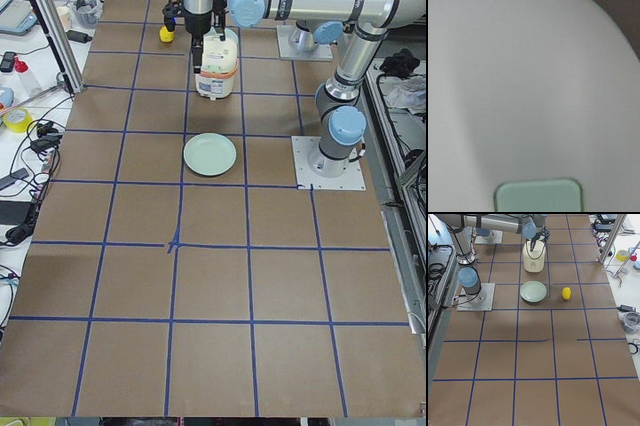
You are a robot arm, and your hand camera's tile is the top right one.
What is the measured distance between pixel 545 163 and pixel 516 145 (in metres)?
0.010

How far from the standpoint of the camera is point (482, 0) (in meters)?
0.138

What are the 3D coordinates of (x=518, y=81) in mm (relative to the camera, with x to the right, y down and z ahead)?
(-4, -7, 137)

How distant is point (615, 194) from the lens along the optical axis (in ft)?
0.493

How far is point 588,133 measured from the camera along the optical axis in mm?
144

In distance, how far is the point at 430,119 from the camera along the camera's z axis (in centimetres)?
13.8

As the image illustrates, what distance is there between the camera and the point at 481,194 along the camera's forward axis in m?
0.144

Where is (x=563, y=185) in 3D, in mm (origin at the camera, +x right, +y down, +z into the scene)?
(8, 23, 144)

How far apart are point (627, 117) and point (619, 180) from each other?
1.9 cm

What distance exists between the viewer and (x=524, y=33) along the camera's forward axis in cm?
13.8

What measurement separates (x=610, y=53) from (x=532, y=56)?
2.5 centimetres

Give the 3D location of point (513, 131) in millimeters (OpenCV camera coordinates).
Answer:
(-6, 7, 140)

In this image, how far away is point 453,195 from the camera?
0.144 m

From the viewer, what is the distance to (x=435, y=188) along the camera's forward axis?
0.471 feet

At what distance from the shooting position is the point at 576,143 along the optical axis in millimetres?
143
